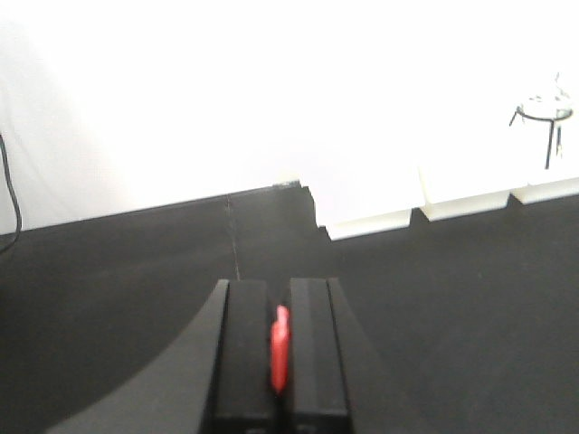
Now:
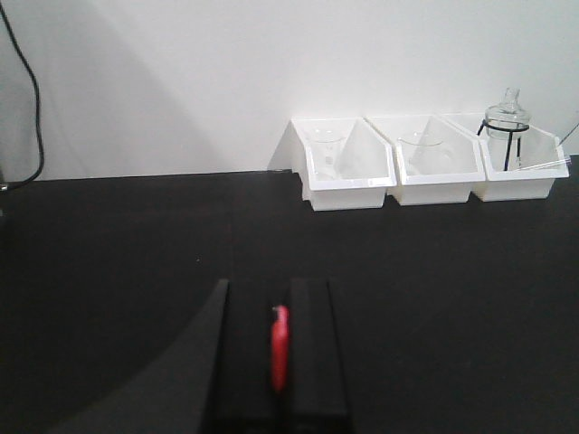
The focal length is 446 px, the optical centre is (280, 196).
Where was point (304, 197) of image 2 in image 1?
[318, 222]
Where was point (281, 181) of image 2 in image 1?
[290, 199]
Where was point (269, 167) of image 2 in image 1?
[274, 182]
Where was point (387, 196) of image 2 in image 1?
[414, 210]
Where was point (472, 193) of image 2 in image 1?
[511, 195]
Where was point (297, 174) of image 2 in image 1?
[307, 188]
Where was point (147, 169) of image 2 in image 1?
[138, 202]
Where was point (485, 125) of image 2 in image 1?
[519, 113]
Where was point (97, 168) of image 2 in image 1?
[83, 209]
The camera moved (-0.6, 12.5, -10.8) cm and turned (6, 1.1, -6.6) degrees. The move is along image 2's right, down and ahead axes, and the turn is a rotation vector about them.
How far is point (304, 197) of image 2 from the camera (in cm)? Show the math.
In image 1: (318, 222)
Lens distortion: small
With the camera's turn undone = (318, 222) rotated by (-6, -1.1, 6.6) degrees = (304, 273)
Disparity in y = 273 − 197 = 76 px
Pixels from centre = 273 − 196 = 77 px
Depth = (focal length × move down − pixels from centre × move ahead) / disparity = (446 × 12.5 − 77 × (-10.8)) / 76 = (5575 − (-831.6)) / 76 = 6406.6 / 76 = 84.3 cm
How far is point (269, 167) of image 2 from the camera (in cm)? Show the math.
In image 1: (274, 182)
Lens distortion: small
With the camera's turn undone = (274, 182) rotated by (-6, -1.1, 6.6) degrees = (264, 228)
Disparity in y = 228 − 167 = 61 px
Pixels from centre = 228 − 196 = 32 px
Depth = (focal length × move down − pixels from centre × move ahead) / disparity = (446 × 12.5 − 32 × (-10.8)) / 61 = (5575 − (-345.6)) / 61 = 5920.6 / 61 = 97.1 cm
